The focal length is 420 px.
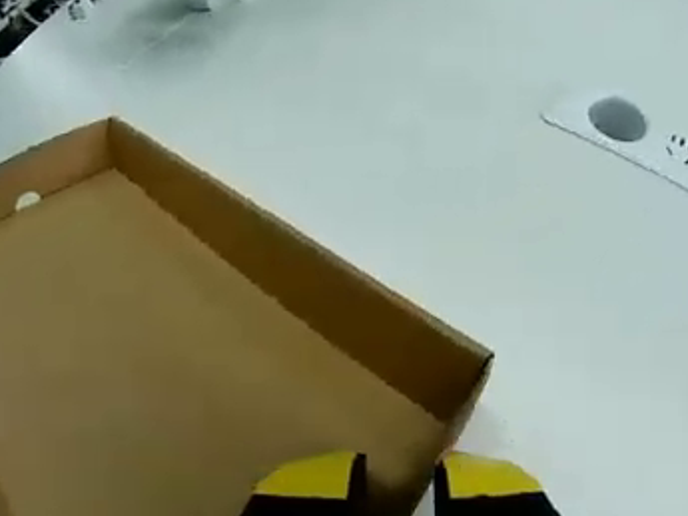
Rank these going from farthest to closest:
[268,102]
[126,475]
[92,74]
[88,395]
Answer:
1. [92,74]
2. [268,102]
3. [88,395]
4. [126,475]

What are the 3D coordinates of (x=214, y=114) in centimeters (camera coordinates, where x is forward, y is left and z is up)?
(30.9, 10.5, 11.3)

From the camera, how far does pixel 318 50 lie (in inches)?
12.49

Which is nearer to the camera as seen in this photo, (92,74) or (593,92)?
(593,92)

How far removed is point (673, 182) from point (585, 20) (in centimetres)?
17.8

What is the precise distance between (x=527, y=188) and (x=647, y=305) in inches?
3.44

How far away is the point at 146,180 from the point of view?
0.246 metres

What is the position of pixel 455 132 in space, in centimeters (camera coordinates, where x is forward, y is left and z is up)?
(23.5, -6.5, 7.5)

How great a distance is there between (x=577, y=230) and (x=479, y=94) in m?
0.115

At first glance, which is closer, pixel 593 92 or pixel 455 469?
pixel 455 469

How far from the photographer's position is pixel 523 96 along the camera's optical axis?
237 mm

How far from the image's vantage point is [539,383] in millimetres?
157

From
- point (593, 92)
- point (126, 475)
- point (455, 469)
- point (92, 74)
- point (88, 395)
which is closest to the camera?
point (455, 469)

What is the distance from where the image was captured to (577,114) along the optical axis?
0.220m

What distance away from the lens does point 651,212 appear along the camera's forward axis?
17.8 cm

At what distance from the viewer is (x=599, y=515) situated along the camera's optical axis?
122mm

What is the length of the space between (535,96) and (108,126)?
29.6cm

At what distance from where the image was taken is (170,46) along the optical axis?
16.33 inches

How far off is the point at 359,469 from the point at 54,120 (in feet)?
1.835

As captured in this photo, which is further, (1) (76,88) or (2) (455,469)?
(1) (76,88)

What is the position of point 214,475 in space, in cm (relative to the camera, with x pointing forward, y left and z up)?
(13.4, 5.0, -7.8)

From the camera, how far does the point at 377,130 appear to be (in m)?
0.251

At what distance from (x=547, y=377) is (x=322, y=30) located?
0.326 metres
